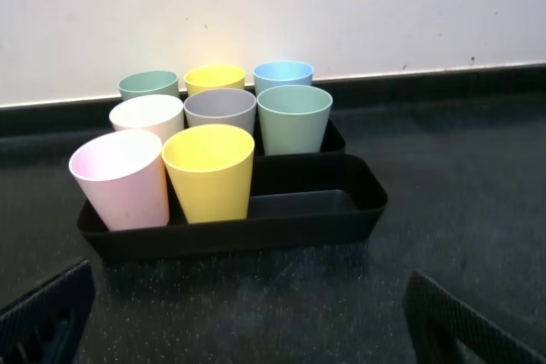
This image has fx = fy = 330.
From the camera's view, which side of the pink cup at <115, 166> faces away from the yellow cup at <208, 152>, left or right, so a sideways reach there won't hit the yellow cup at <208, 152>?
left
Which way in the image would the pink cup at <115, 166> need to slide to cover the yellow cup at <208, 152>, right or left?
right
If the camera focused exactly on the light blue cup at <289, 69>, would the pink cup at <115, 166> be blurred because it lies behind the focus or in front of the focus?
in front of the focus
